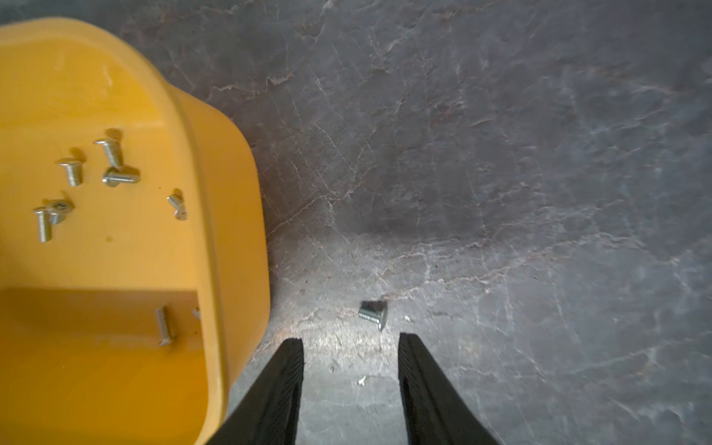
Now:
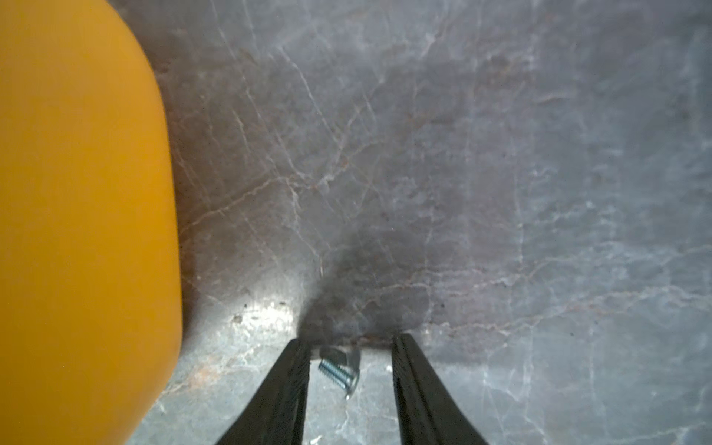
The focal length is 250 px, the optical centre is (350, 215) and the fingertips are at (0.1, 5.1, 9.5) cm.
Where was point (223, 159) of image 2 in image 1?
[287, 190]
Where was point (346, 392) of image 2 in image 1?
[380, 335]
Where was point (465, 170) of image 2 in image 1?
[434, 174]
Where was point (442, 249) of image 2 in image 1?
[429, 227]
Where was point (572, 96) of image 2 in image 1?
[493, 118]
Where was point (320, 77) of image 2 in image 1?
[338, 135]
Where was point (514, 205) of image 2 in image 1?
[471, 192]
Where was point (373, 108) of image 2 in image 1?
[371, 146]
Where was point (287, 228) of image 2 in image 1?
[328, 227]
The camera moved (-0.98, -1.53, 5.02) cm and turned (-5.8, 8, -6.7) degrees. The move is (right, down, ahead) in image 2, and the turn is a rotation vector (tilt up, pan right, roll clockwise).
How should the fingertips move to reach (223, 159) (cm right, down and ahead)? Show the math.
Match in image 1: (287, 190)
Lens distortion: small
Corrected for the turn = (287, 190) rotated by (5.8, -8, 6.7) degrees = (252, 152)
Shift in x = 252 - 223 = 29 px
Pixels from centre = 252 - 350 = -98 px
Depth = (focal length × move right - pixels from centre × move ahead) / shift = (250 × (-0.98) - (-98) × 5.02) / 29 = (-245 - (-491.96)) / 29 = 246.96 / 29 = 8.5 cm
Right of the camera = (x - centre x) × depth / focal length = (223 - 350) × 8.5 / 250 = -4.3 cm
Down from the camera = (y - centre y) × depth / focal length = (159 - 215) × 8.5 / 250 = -1.9 cm
Offset = (right, down, depth) - fingertips = (-4.3, -1.9, 8.5) - (0.1, 5.1, 9.5) = (-4.4, -7.0, -1.0) cm
Between the fingers? no
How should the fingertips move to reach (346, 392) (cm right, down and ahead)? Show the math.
Match in image 1: (380, 335)
Lens distortion: small
Corrected for the turn = (380, 335) rotated by (5.8, -8, 6.7) degrees = (332, 305)
Shift in y = 305 - 392 = -87 px
Pixels from centre = 305 - 215 = 90 px
Depth = (focal length × move down - pixels from centre × move ahead) / shift = (250 × (-1.53) - 90 × 5.02) / (-87) = (-382.5 - 451.8) / (-87) = -834.3 / (-87) = 9.6 cm
Right of the camera ≈ -0.2 cm
Down from the camera ≈ 6.4 cm
Offset = (right, down, depth) - fingertips = (-0.2, 6.4, 9.6) - (0.1, 5.1, 9.5) = (-0.3, 1.3, 0.1) cm
Between the fingers? maybe
